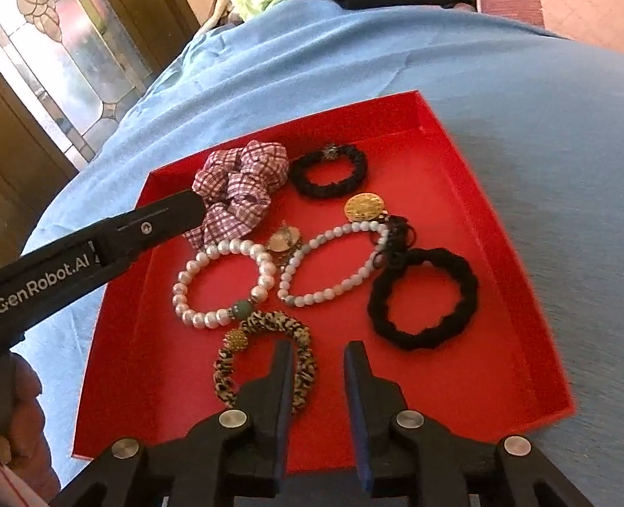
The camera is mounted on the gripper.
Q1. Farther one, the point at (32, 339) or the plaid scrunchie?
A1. the point at (32, 339)

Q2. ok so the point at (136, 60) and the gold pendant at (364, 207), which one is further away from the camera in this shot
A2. the point at (136, 60)

